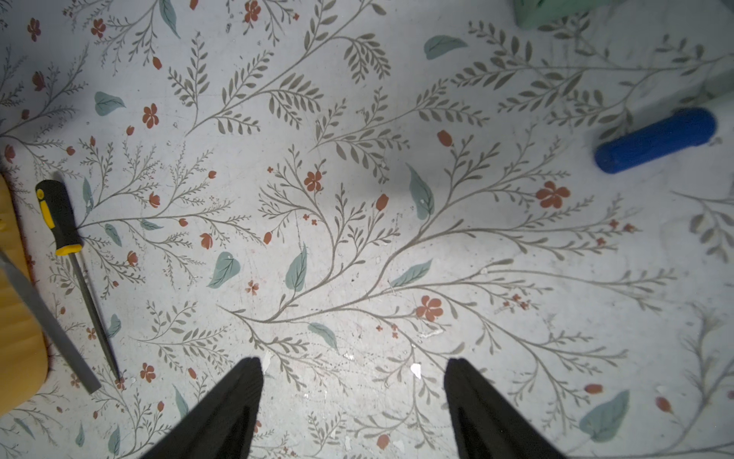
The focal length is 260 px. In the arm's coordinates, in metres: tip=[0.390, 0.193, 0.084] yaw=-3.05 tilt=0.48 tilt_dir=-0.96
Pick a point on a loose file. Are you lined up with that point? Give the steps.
Loose file: pixel (75, 271)
Where the gripper would land: (386, 301)
Offset right in the image ~ -0.278 m
Offset up in the image ~ 0.001 m
Image right, in the arm's axes = (cos(yaw), sin(yaw)) = (cos(-3.05), sin(-3.05)) = (-0.996, -0.091)
Image up, in the arm's axes = (-sin(yaw), cos(yaw)) = (0.091, -0.996)
Move = offset right * image right + offset up * image up = -0.278 * (-0.996, -0.091) + 0.001 * (0.091, -0.996) = (0.277, 0.024) m
Goal = tip + move = (0.390, 0.193) + (0.277, 0.024) = (0.667, 0.217) m
Length of the move = sqrt(0.277**2 + 0.024**2) = 0.278 m
Lined up (within 0.02 m)? 0.278 >= 0.02, so no
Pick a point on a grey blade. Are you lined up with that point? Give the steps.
Grey blade: pixel (52, 322)
Where the gripper would land: (386, 301)
Offset right in the image ~ -0.322 m
Offset up in the image ~ -0.049 m
Image right, in the arm's axes = (cos(yaw), sin(yaw)) = (cos(-3.05), sin(-3.05)) = (-0.996, -0.091)
Image up, in the arm's axes = (-sin(yaw), cos(yaw)) = (0.091, -0.996)
Move = offset right * image right + offset up * image up = -0.322 * (-0.996, -0.091) + (-0.049) * (0.091, -0.996) = (0.316, 0.078) m
Goal = tip + move = (0.390, 0.193) + (0.316, 0.078) = (0.706, 0.271) m
Length of the move = sqrt(0.316**2 + 0.078**2) = 0.325 m
Lined up (within 0.02 m)? 0.325 >= 0.02, so no
